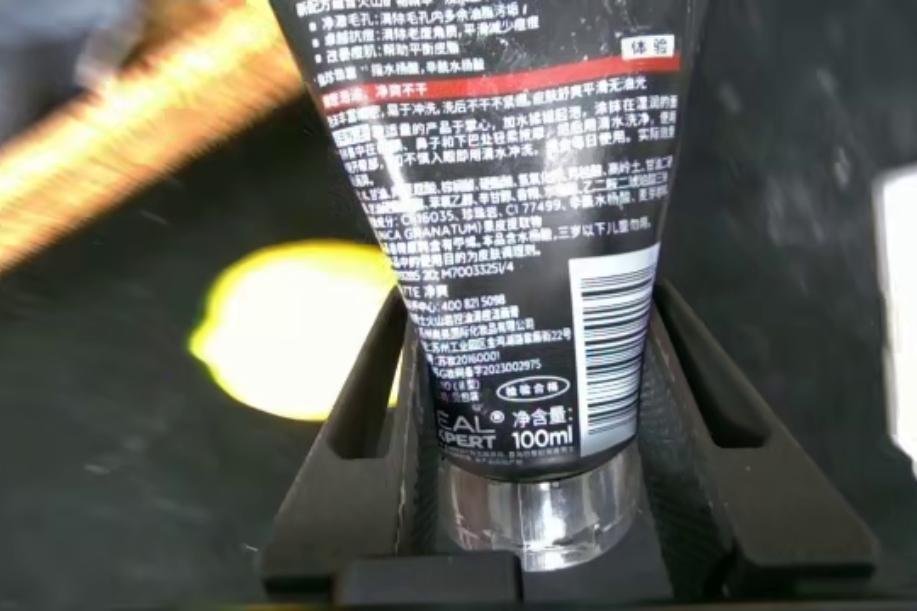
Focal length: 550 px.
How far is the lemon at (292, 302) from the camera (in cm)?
19.2
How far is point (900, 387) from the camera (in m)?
0.240
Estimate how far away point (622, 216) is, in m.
0.082
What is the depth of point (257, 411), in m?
0.243
